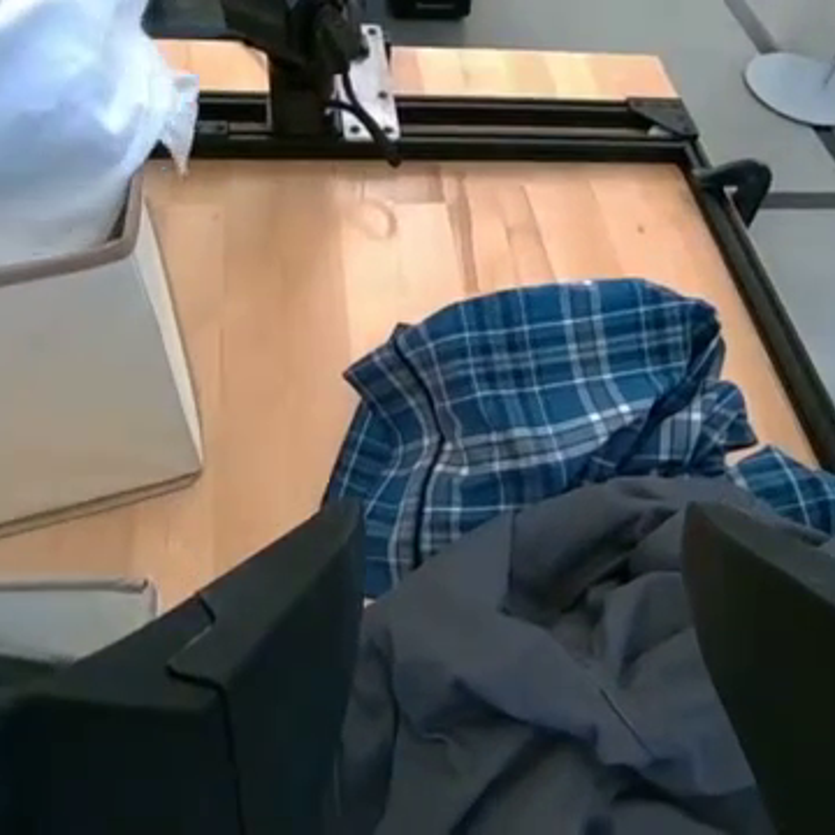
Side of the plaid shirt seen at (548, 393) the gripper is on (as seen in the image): left
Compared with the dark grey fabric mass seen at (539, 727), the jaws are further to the left in the image.
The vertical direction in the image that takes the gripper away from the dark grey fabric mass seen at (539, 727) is up.
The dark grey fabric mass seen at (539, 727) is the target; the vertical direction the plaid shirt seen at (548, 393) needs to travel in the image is down.
